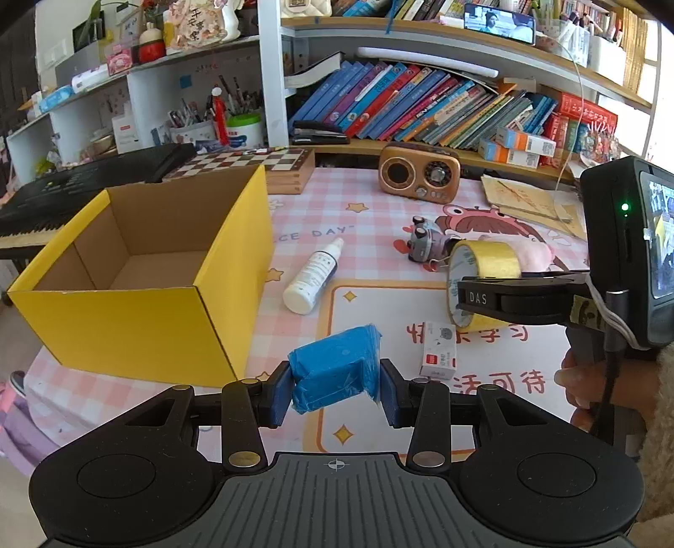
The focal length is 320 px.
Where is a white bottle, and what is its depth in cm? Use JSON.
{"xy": [300, 295], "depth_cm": 29.9}
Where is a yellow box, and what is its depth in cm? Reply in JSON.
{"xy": [153, 295], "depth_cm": 17.4}
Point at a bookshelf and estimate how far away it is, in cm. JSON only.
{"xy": [363, 147], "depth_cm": 62.3}
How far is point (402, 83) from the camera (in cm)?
56.6
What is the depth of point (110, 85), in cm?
70.4
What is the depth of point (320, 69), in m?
0.53
